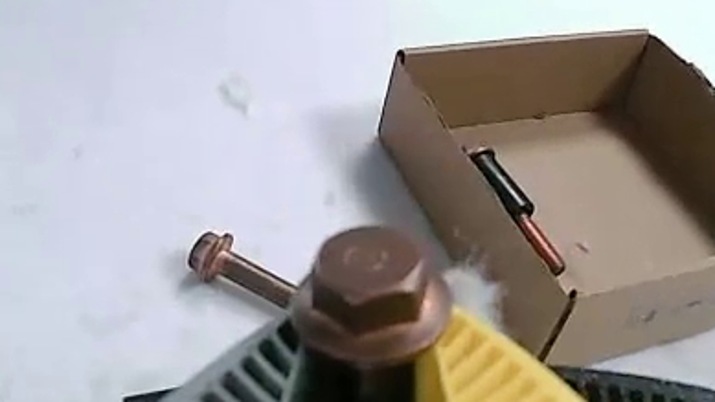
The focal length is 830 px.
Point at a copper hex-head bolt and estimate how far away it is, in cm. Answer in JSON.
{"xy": [374, 305], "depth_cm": 11.1}
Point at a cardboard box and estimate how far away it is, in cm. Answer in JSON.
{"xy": [688, 230], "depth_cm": 39.0}
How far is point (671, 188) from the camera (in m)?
0.411
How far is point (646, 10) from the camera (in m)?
0.556
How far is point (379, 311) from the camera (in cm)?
11.2
